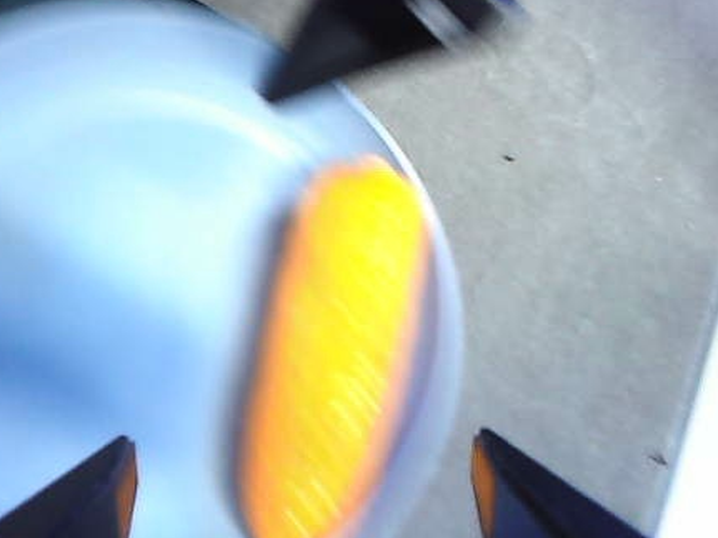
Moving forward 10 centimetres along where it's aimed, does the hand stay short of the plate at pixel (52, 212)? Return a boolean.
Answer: true
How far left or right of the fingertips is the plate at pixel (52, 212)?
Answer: 3.4 inches left
